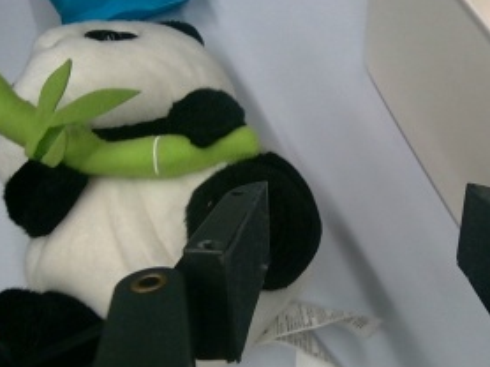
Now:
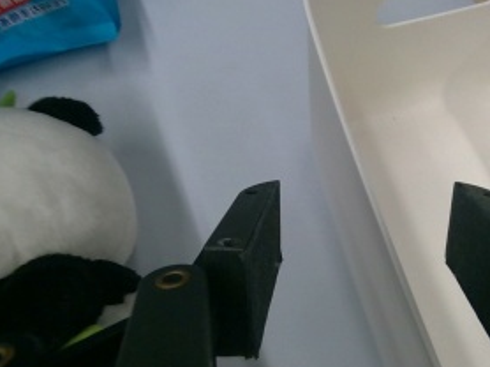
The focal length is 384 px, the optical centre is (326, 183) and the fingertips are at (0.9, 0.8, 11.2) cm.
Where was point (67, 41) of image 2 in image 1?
[158, 0]
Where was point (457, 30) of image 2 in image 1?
out of view
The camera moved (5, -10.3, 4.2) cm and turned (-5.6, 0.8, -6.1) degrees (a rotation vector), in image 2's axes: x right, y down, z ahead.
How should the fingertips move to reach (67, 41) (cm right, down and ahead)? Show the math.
In image 1: (158, 0)
Lens distortion: small
With the camera's turn undone = (158, 0) rotated by (5.6, -0.8, 6.1) degrees = (166, -68)
Disparity in y = -68 − 41 = -109 px
Pixels from centre = -68 − 183 = -251 px
Depth = (focal length × move down − pixels from centre × move ahead) ÷ disparity = (384 × (-10.3) − (-251) × 4.2) ÷ (-109) = (-3955.2 − (-1054.2)) ÷ (-109) = -2901 ÷ (-109) = 26.6 cm
Right of the camera ≈ -18.1 cm
Down from the camera ≈ -10.0 cm
Offset = (right, down, depth) − fingertips = (-18.1, -10.0, 26.6) − (0.9, 0.8, 11.2) = (-19.0, -10.8, 15.4) cm
Is that point where the fingertips would close? no
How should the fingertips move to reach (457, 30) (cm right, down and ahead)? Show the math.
In image 1: out of view, so can't triangulate
Estimated depth ≈ 24.0 cm
Right of the camera = (x − centre x) × depth ÷ focal length = (457 − 326) × 24.0 ÷ 384 = 8.2 cm
Down from the camera = (y − centre y) × depth ÷ focal length = (30 − 183) × 24.0 ÷ 384 = -9.6 cm
Offset = (right, down, depth) − fingertips = (8.2, -9.6, 24.0) − (0.9, 0.8, 11.2) = (7.3, -10.4, 12.8) cm
Is that point where the fingertips would close? no
